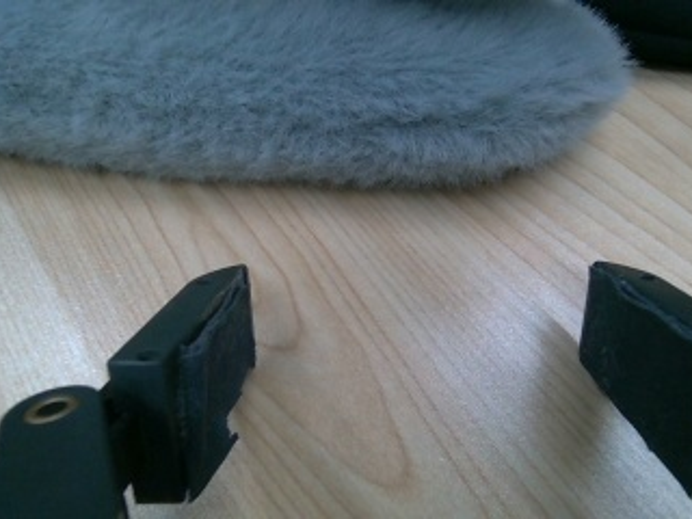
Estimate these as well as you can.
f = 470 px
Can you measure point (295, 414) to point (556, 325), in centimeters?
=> Close to 6.2 cm.
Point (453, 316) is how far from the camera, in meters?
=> Point (453, 316) sits about 0.108 m away.
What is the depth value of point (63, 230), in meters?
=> I'd estimate 0.125 m.
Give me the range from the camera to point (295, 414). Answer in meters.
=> 0.099 m from the camera.
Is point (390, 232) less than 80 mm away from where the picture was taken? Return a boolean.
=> False
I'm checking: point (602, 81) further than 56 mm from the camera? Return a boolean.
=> True
